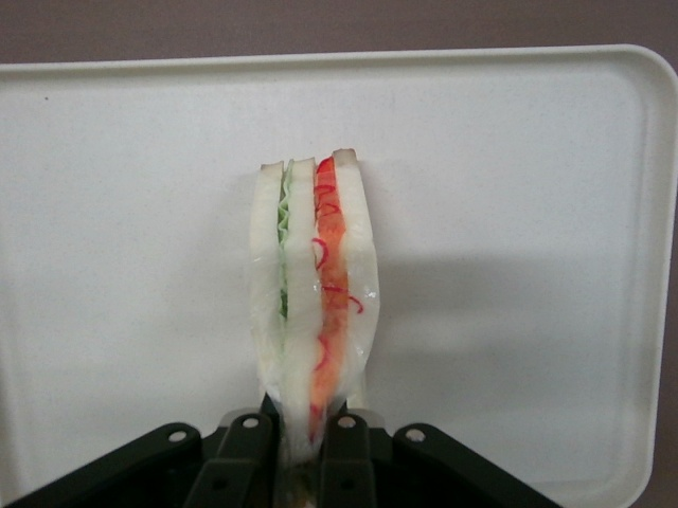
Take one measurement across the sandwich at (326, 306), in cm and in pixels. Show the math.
Physical size ≈ 4.4 cm
Opposite edges: (250, 311), (379, 303)
Size in pixels = √((379 - 250)² + (311 - 303)²) = 129 px
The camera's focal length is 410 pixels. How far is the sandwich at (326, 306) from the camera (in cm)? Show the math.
Depth = focal length × physical size / size in pixels = 410 × 4.4 / 129 = 14.0 cm
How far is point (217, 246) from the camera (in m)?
0.23
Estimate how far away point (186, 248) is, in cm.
22.5
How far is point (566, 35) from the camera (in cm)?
21.3
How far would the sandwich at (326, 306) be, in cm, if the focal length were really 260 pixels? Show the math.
Depth = focal length × physical size / size in pixels = 260 × 4.4 / 129 = 8.9 cm
